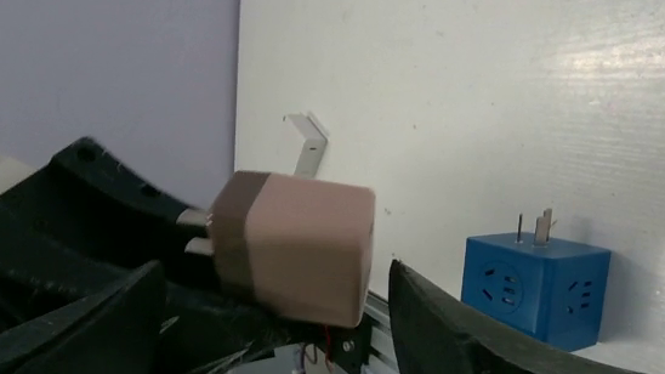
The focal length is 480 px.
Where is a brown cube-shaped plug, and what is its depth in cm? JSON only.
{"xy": [290, 236], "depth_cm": 12.8}
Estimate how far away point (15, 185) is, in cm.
19.1
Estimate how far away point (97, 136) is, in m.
0.69
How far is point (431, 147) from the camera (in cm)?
39.8
